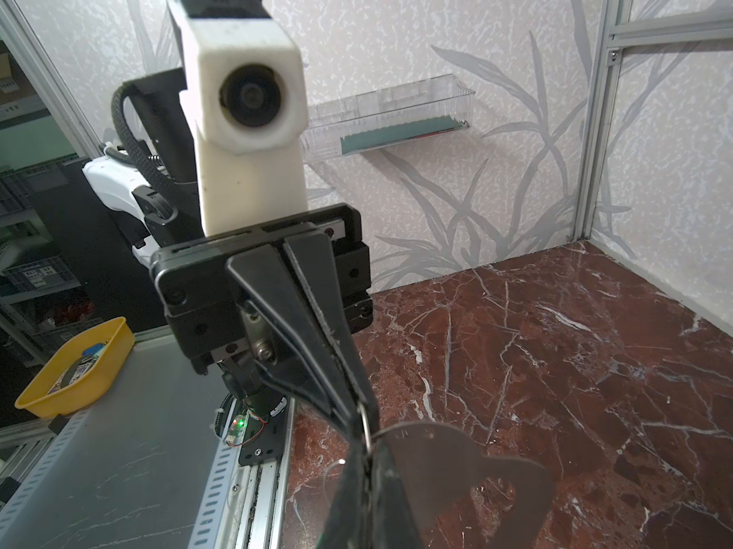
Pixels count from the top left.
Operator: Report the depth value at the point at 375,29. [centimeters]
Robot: 57.5 cm
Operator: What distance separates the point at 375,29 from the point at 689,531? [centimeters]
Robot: 79.0 cm
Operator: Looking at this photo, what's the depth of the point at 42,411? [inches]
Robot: 24.8 in
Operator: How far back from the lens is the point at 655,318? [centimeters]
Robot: 53.4 cm
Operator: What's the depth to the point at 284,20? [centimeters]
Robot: 55.9 cm
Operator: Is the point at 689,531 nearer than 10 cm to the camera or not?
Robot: No
